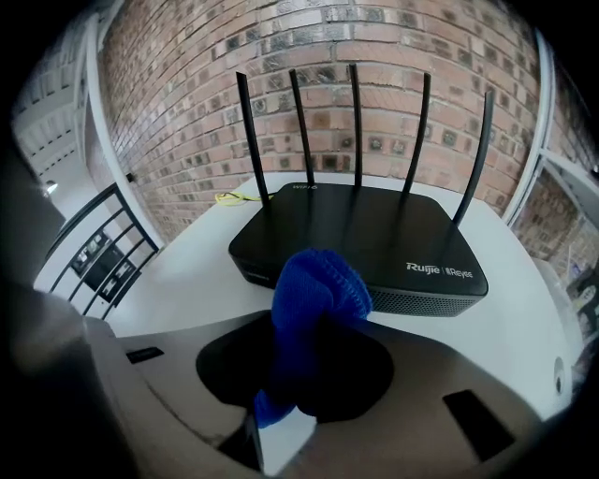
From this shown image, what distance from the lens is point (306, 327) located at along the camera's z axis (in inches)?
3.29

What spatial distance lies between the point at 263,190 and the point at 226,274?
0.422 ft

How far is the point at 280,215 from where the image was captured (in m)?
0.164

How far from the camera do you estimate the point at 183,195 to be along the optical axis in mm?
691

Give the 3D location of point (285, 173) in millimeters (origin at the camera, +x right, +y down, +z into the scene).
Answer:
(-47, -216, 440)

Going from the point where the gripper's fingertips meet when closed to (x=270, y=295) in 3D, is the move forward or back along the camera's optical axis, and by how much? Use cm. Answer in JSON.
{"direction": "forward", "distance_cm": 3.4}

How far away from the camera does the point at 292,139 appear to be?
1.224 ft

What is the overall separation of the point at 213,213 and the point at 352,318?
0.322 m

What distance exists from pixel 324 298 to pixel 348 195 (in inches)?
5.95

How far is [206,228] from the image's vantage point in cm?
24.3

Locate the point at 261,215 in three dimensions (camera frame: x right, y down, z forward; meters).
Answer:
(-0.047, -0.028, 0.167)

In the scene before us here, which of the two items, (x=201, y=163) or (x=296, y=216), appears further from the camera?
(x=201, y=163)

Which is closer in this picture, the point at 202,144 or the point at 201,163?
the point at 202,144

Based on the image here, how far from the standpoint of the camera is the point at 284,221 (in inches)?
6.08

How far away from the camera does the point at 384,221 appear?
0.461ft

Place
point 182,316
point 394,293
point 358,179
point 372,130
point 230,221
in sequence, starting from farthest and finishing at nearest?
point 372,130 > point 230,221 > point 358,179 > point 182,316 > point 394,293

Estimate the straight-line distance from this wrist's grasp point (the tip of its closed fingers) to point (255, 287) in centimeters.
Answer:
5.9

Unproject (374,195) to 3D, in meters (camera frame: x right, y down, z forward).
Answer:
(0.106, -0.061, 0.183)

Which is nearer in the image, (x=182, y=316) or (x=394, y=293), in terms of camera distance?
(x=394, y=293)

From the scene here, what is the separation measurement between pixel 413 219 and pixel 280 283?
6.38 inches

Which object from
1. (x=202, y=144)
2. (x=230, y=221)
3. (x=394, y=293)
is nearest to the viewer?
(x=394, y=293)

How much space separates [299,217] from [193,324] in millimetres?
168

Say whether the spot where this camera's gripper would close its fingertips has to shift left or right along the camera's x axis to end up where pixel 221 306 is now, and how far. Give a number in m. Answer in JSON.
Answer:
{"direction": "left", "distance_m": 0.078}

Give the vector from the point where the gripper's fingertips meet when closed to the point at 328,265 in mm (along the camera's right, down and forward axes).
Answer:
(27, -34, -10)

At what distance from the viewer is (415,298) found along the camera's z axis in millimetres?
84

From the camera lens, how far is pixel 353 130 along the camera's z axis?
310 mm

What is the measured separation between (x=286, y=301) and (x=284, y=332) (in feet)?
0.069
